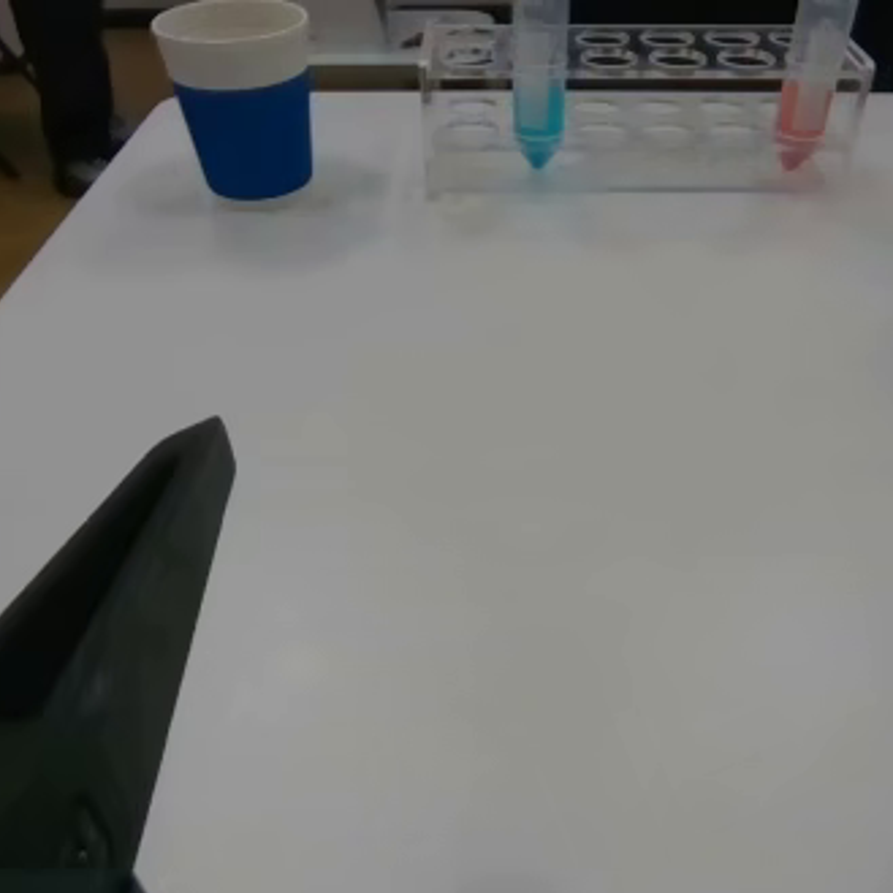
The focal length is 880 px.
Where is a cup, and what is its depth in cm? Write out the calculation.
Position in the image: (234, 42)
Opposite edges: (180, 103), (308, 98)
Size in the image = √((308 - 180)² + (103 - 98)²) = 128 px
Real size ≈ 6.3 cm
Depth = focal length × real size / size in the image = 880 × 6.3 / 128 = 43.3 cm
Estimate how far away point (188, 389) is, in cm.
36.3
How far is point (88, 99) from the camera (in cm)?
202.1
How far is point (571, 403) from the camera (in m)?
0.36
